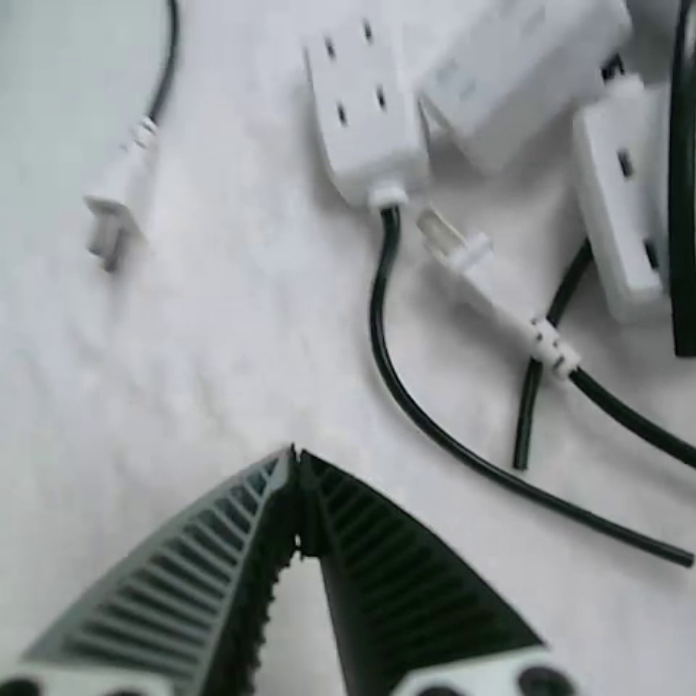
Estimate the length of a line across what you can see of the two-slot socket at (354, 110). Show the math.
True size: about 2.5 cm
Edges: (317, 120), (415, 95)
Apparent size = sqrt((415 - 317)^2 + (120 - 95)^2) = 101 px
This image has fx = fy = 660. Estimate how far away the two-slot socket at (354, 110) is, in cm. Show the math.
Distance = focal length * true size / apparent size = 660 * 2.5 / 101 = 16.3 cm
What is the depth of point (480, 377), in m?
0.158
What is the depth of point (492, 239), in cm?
16.2
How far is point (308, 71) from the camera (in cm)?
18.6
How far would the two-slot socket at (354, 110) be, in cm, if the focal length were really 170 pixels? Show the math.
Distance = focal length * true size / apparent size = 170 * 2.5 / 101 = 4.2 cm
